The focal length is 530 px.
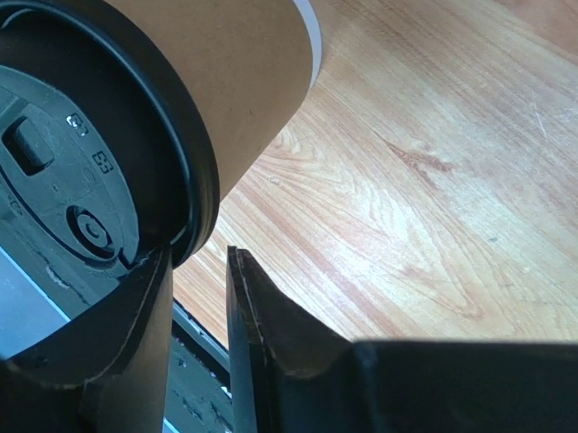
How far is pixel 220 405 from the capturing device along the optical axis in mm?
396

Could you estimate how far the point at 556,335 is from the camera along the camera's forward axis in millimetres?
214

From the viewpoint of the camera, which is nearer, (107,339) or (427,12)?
(107,339)

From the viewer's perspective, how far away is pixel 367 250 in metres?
0.238

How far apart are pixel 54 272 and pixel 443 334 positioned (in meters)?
0.315

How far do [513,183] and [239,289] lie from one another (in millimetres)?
118

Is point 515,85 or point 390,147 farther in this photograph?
point 390,147

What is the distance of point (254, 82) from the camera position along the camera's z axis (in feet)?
0.491

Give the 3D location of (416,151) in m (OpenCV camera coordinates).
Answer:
(0.044, -0.024, 0.200)

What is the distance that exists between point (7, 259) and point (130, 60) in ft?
1.415

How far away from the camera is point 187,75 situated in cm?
12.4

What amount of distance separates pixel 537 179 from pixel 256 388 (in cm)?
14.7

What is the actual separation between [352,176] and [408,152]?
1.05 inches

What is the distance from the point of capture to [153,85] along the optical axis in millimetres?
116

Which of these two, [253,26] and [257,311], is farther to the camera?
[253,26]

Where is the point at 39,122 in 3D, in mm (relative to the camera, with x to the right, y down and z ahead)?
(-63, -24, 125)

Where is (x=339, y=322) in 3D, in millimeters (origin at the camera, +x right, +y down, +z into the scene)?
(24, 52, 275)

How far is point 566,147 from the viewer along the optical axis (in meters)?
0.173

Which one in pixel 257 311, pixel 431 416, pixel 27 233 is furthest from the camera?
pixel 27 233

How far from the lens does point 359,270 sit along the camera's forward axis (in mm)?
247

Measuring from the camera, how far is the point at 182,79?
121 mm

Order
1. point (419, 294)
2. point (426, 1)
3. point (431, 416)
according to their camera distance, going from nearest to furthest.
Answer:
1. point (431, 416)
2. point (426, 1)
3. point (419, 294)

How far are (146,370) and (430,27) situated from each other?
138 mm
